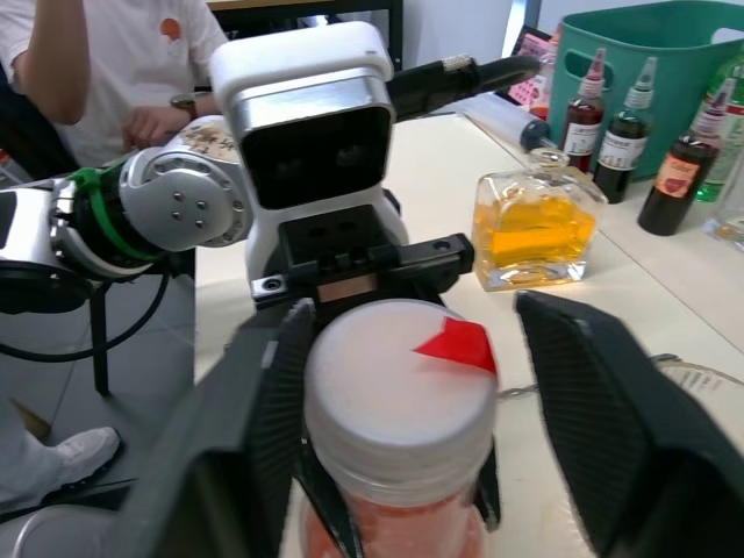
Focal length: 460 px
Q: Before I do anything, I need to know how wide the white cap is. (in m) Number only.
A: 0.038
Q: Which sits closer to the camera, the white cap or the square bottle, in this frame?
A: white cap
